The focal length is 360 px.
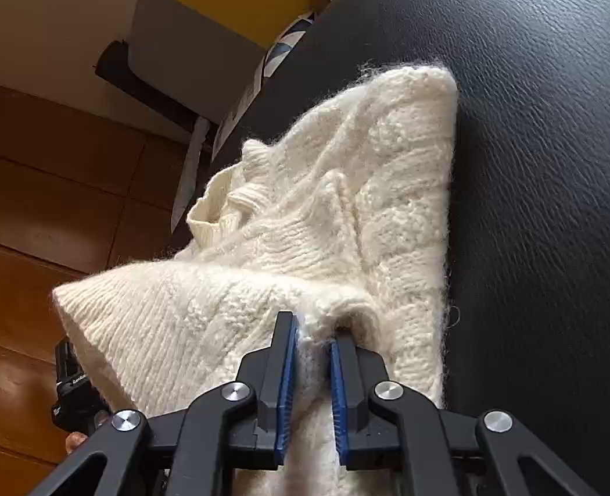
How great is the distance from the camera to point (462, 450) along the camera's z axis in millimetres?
64

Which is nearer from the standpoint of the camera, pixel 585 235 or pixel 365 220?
pixel 585 235

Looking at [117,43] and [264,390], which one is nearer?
[264,390]

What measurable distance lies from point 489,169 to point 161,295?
13.4 cm

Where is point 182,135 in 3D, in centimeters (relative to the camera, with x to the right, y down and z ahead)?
(-60.5, -54.1, 162.5)

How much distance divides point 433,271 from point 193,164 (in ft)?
3.472

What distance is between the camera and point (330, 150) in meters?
0.158

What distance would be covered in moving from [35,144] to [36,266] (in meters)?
0.566

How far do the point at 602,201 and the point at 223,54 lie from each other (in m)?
1.030

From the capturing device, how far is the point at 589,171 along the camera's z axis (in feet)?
0.241

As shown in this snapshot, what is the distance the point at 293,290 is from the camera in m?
0.128

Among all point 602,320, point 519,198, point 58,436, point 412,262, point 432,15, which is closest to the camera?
point 602,320

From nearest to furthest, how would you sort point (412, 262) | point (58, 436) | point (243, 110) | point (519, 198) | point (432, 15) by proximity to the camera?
point (519, 198) < point (412, 262) < point (432, 15) < point (243, 110) < point (58, 436)

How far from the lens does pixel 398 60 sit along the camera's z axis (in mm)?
169

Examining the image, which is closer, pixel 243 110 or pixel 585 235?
pixel 585 235

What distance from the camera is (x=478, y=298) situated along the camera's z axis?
10.1 centimetres

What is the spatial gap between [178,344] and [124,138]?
1693 mm

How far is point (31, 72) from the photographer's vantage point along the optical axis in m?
1.133

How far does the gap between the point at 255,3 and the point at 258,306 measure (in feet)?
2.893

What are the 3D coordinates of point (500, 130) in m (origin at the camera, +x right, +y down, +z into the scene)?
(0.067, -0.039, 0.105)

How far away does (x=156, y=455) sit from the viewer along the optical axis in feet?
0.216

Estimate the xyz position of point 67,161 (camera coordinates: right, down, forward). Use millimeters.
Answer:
(-1062, -364, 1314)

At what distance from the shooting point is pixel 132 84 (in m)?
1.099
